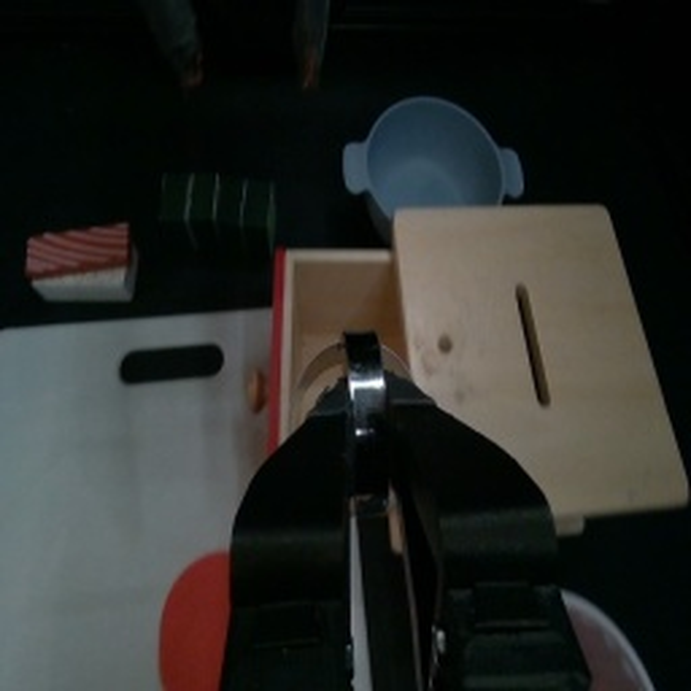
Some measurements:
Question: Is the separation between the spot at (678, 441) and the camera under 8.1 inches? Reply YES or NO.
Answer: NO

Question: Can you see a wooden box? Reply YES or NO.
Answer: YES

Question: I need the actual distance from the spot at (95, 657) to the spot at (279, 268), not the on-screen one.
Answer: around 8.4 inches

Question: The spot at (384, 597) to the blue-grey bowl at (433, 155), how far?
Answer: around 11.5 inches

